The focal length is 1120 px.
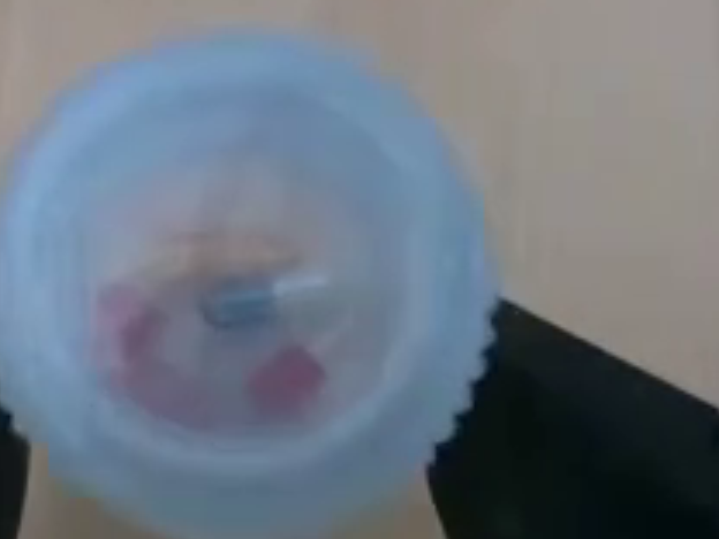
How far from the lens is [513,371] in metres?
0.09

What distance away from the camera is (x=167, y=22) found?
0.14 meters

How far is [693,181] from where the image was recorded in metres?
0.14

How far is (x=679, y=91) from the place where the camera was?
0.14 meters

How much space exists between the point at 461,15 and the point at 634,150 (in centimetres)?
2.5

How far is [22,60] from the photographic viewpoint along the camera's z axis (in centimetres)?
13.1

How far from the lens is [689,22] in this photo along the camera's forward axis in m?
0.14

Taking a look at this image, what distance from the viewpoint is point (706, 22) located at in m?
0.14

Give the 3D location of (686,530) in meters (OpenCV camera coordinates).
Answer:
(0.017, 0.014, 0.067)

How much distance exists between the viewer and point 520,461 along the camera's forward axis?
85 millimetres

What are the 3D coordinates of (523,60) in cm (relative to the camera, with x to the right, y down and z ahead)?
(1.9, -2.5, 14.0)

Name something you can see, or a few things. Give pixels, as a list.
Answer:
- small clear medicine bottle [240, 288]
